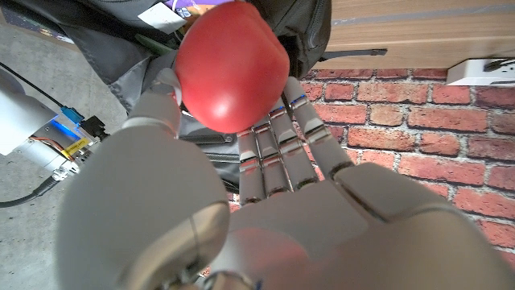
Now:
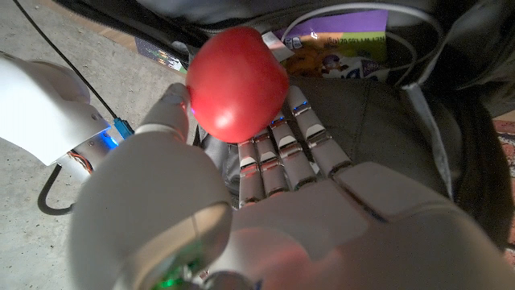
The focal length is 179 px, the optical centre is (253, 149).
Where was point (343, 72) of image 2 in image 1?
hidden
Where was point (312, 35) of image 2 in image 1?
[194, 6]
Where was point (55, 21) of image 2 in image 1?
out of view
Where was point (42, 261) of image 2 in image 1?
out of view
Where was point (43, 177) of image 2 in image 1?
out of view
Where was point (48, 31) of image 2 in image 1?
out of view
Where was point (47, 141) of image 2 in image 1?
out of view
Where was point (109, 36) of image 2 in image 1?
out of view
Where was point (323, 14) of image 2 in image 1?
out of view
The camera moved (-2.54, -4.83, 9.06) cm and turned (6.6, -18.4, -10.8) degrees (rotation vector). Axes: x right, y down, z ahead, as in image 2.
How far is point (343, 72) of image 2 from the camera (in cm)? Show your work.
Match in image 1: hidden, so can't triangulate
Depth by eye ≈ 22.4 cm
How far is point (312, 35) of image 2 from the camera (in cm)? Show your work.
Match in image 1: (194, 6)
Lens distortion: small, but non-square pixels can throw off triangulation
Depth by eye ≈ 19.2 cm
